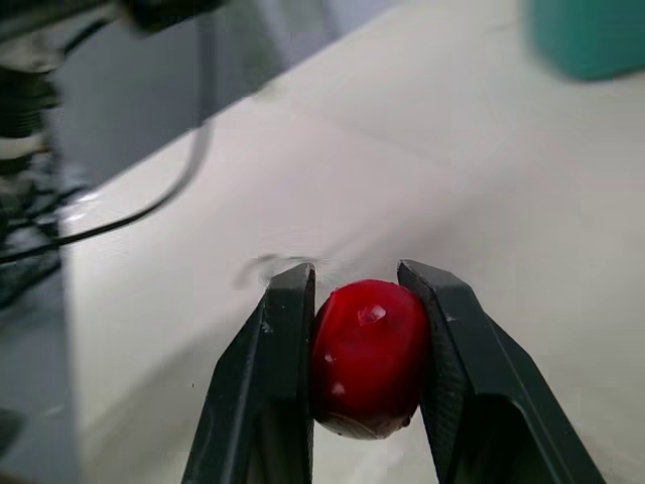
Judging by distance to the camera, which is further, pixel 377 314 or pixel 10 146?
pixel 10 146

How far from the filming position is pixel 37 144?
254 millimetres

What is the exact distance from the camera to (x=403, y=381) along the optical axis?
6.8 cm

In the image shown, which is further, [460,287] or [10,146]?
[10,146]

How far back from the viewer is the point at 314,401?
70 millimetres

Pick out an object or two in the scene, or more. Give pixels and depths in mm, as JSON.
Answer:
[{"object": "cherry", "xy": [365, 355], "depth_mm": 68}]

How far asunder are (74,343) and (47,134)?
0.736ft

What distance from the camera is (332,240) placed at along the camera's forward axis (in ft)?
1.150

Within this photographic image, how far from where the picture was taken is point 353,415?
2.67 inches

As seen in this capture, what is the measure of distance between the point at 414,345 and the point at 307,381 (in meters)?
0.020

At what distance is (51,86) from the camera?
244 mm

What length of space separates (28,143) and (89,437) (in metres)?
0.216

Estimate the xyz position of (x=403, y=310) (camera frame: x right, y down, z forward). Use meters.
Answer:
(0.015, 0.012, 0.073)

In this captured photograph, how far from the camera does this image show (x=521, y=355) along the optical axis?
62mm

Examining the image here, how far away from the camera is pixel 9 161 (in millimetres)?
250

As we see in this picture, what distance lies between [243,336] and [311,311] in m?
0.015

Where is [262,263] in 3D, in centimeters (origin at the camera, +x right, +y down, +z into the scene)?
(-5.7, 1.9, 36.3)

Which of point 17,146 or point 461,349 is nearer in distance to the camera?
point 461,349
